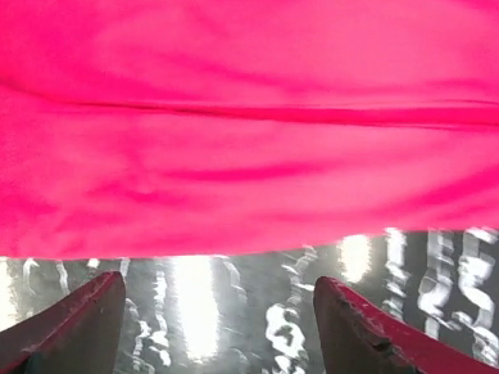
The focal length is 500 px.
### How far forward of the tool tip is the magenta cloth at (195, 85), along the tool axis? Use centimetres. Round it.
The magenta cloth at (195, 85) is 18 cm ahead.

### how far is the magenta cloth at (195, 85) off the gripper centerline, left or right? Use centimetres. Round it.
Looks like 2 cm left.

